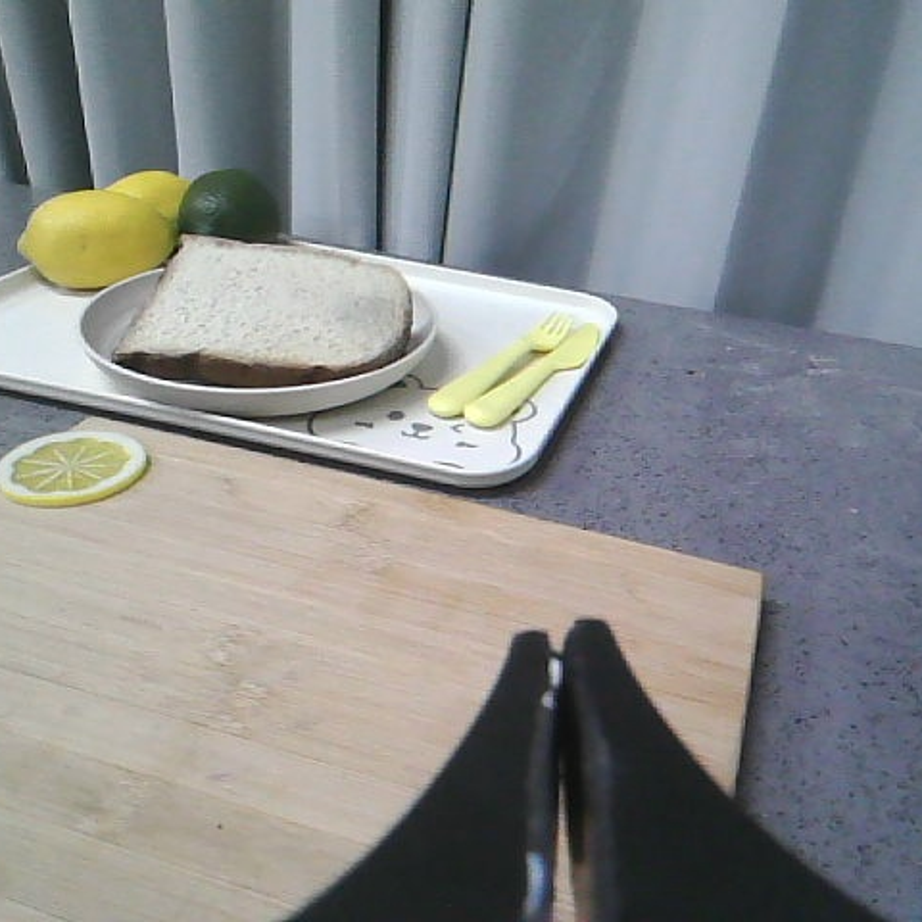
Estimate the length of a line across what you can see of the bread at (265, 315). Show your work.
True span ≈ 13.8 cm
Edge pixels: (147, 304), (409, 329)
Span in pixels = √((409 − 147)² + (329 − 304)²) = 263 px
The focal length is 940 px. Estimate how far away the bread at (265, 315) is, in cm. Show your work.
Distance = focal length × true span / span in pixels = 940 × 13.8 / 263 = 49.3 cm
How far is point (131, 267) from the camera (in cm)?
61.7
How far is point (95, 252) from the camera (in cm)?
60.1
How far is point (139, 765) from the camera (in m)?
0.285
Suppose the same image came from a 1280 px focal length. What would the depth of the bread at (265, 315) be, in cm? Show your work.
Distance = focal length × true span / span in pixels = 1280 × 13.8 / 263 = 67.2 cm
